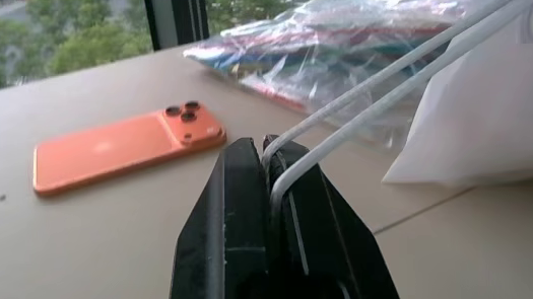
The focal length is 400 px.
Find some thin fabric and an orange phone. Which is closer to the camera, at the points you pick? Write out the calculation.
Thin fabric: at (303, 58), depth ≈ 43.7 cm
Orange phone: at (76, 159), depth ≈ 36.6 cm
Compare the depths: 36.6 < 43.7
Answer: orange phone
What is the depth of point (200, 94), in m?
0.485
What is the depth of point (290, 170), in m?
0.072
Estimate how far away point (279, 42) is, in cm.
47.5
